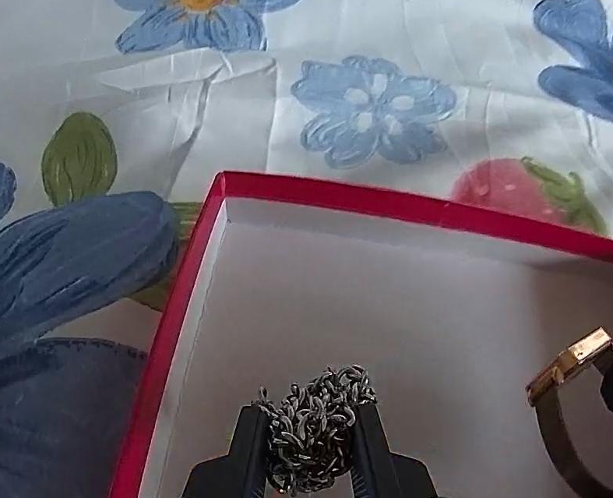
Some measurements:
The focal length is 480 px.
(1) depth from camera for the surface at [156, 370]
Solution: 14.1 cm
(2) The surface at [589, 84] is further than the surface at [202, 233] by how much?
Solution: 18.9 cm
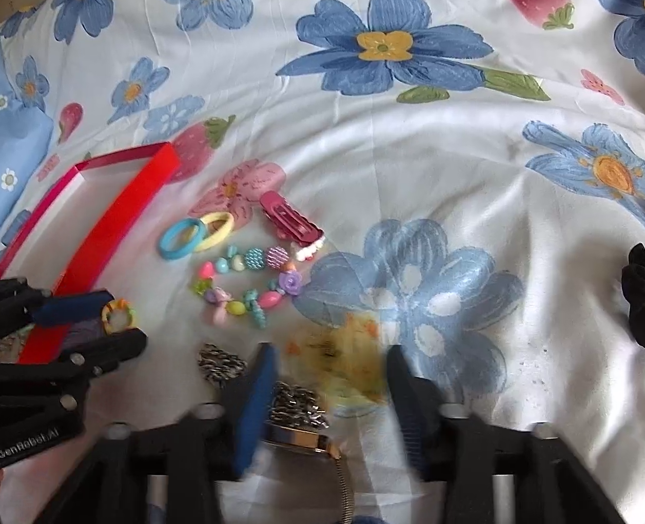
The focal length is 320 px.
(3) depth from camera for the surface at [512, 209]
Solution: 15.4 cm
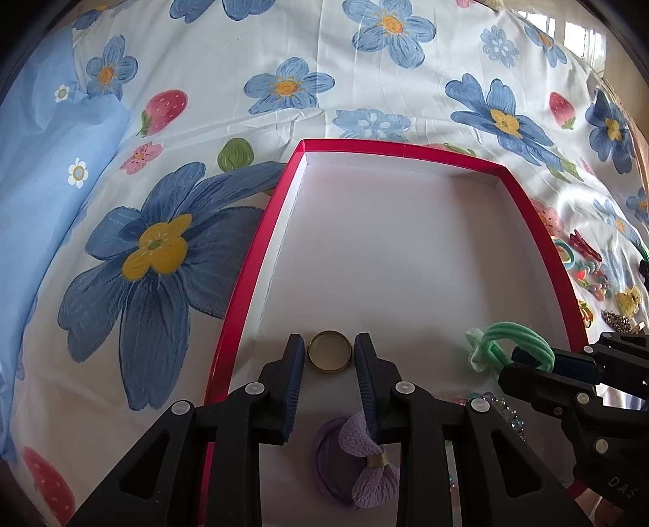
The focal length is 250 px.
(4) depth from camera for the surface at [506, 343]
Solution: 12.3 cm
